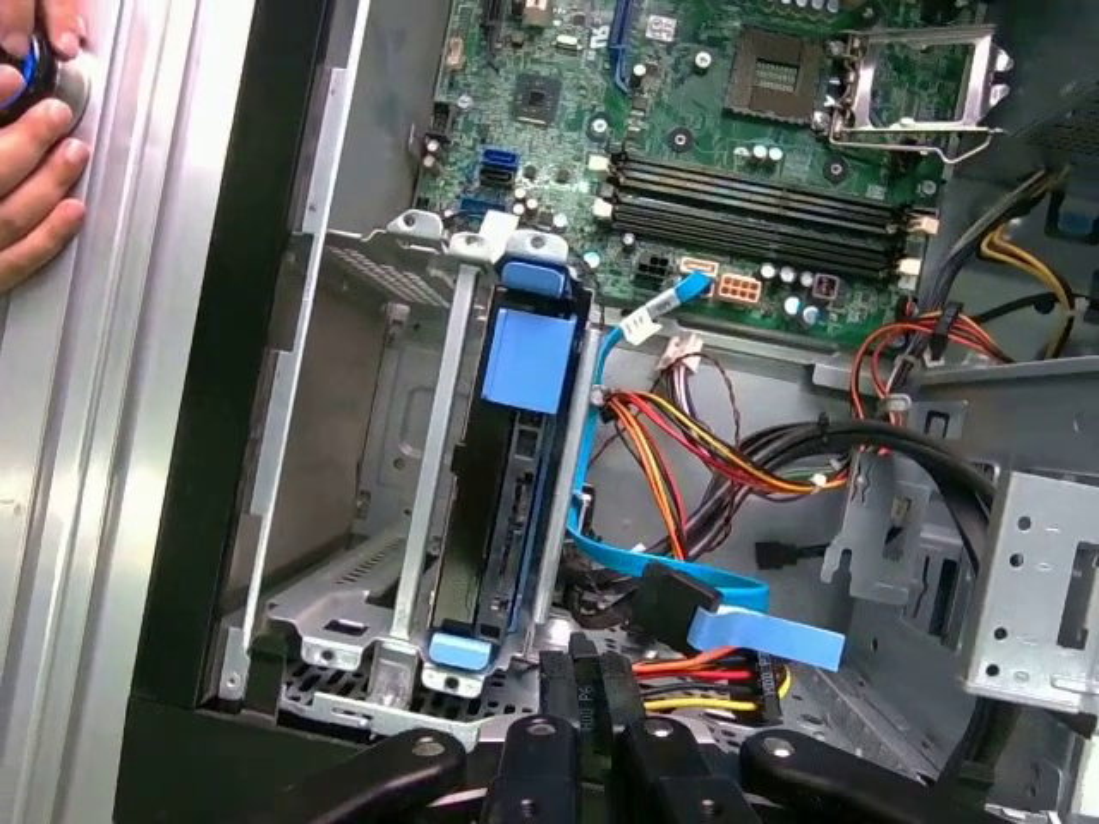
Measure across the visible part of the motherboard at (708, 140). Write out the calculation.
True span ≈ 24.4 cm
Edges: (436, 90), (942, 183)
Apparent span = sqrt((942 - 436)^2 + (183 - 90)^2) = 514 px
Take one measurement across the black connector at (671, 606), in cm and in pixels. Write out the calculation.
True span ≈ 1.5 cm
Edges: (655, 639), (688, 575)
Apparent span = sqrt((688 - 655)^2 + (639 - 575)^2) = 72 px
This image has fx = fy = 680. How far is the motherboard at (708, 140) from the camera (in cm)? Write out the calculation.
Distance from the camera = focal length * true span / apparent span = 680 * 24.4 / 514 = 32.3 cm
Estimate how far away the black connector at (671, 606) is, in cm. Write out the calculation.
Distance from the camera = focal length * true span / apparent span = 680 * 1.5 / 72 = 14.2 cm
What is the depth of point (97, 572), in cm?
35.8
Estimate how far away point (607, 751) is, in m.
0.118
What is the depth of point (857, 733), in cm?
22.7
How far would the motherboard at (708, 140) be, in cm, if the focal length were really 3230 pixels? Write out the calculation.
Distance from the camera = focal length * true span / apparent span = 3230 * 24.4 / 514 = 153.3 cm
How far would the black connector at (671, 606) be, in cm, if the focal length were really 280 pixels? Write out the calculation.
Distance from the camera = focal length * true span / apparent span = 280 * 1.5 / 72 = 5.8 cm
